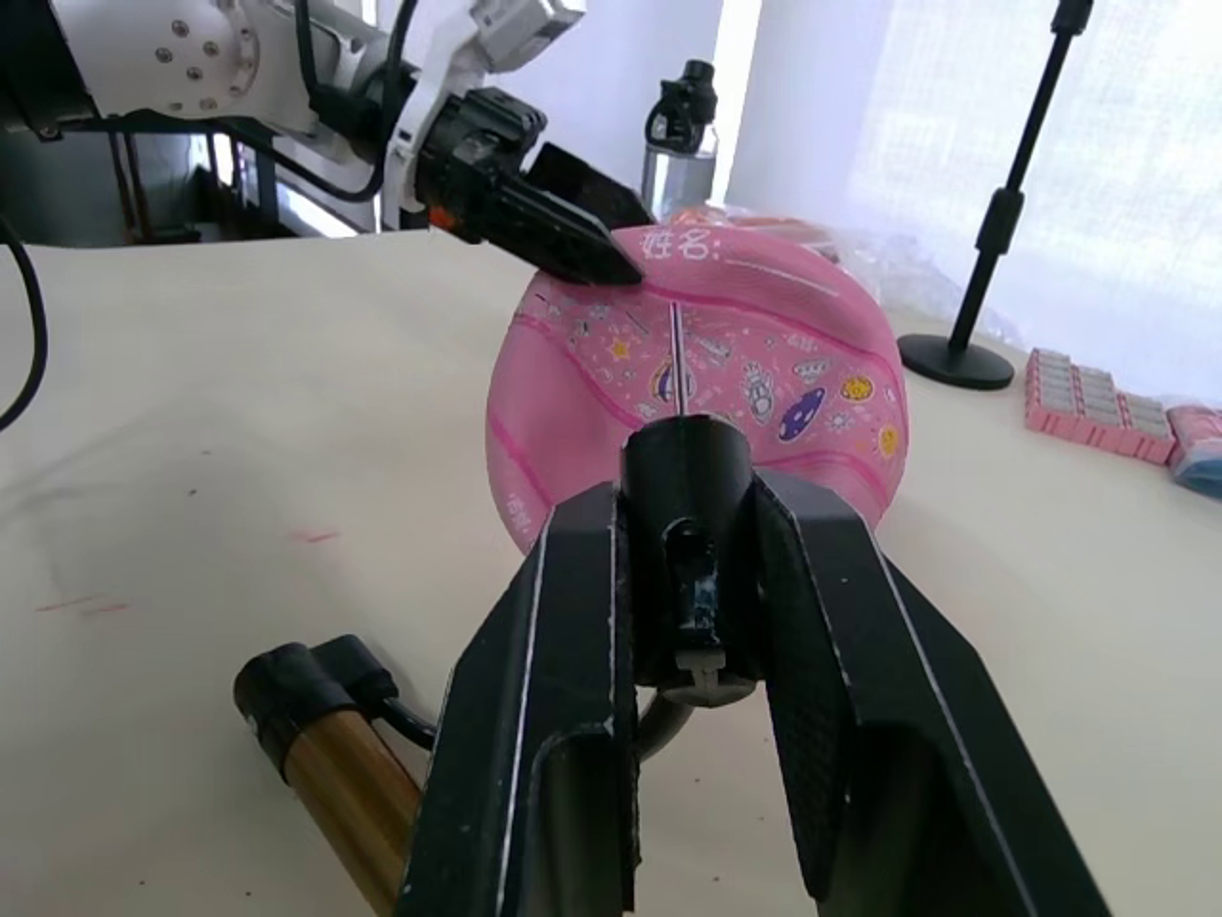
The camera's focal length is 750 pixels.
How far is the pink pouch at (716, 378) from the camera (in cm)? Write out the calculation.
Physical size ≈ 15.5 cm
Opposite edges: (488, 395), (900, 366)
Size in pixels = sqrt((900 - 488)^2 + (395 - 366)^2) = 413 px
Depth = focal length * physical size / size in pixels = 750 * 15.5 / 413 = 28.1 cm
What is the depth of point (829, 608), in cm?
6.5
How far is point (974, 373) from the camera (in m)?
0.594
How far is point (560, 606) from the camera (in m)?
0.068
